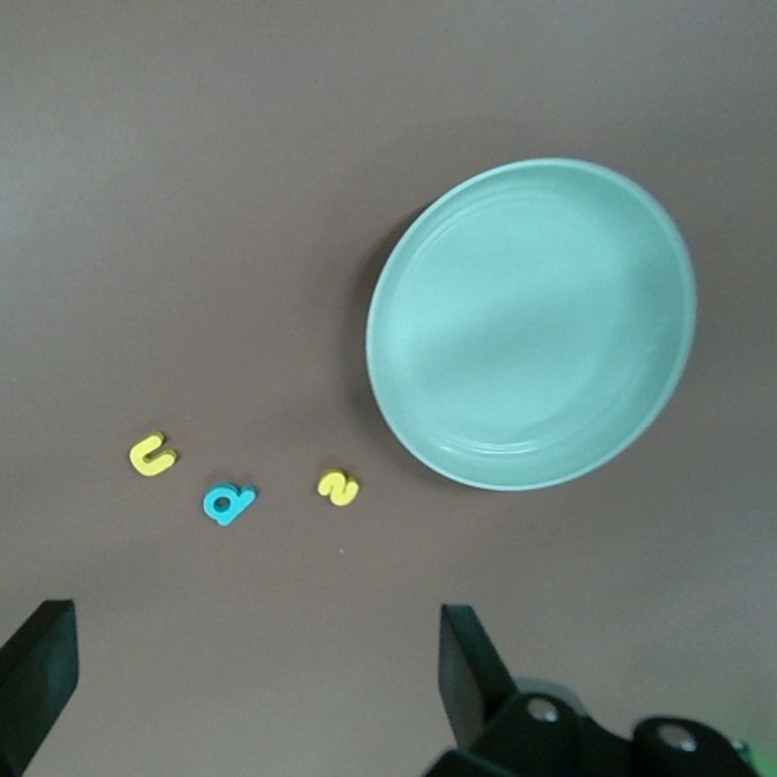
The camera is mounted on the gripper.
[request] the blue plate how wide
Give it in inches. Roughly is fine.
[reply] 8 in
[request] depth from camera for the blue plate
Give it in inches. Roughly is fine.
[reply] 15 in
